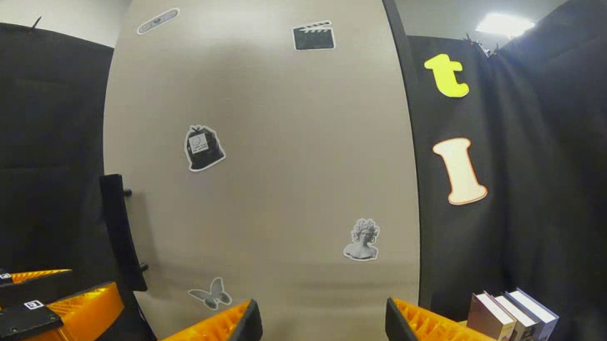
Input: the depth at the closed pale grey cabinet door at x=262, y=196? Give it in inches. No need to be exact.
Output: 11in
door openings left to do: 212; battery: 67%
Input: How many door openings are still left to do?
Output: There are 212 door openings left to do.
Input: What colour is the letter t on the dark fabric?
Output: The letter t is yellow.
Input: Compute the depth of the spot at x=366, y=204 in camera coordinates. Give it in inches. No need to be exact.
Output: 11in
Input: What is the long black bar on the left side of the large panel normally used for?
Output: It is a handle, used for pulling the door open or pushing it shut.
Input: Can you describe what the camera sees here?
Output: A large pale grey-beige door with a black handle on its left side fills the middle of the view, with several stickers on it. Dark fabric hangs on both sides, with two cut-out letters on the right and a few books standing below them. Orange and black gripper parts show along the bottom edge.
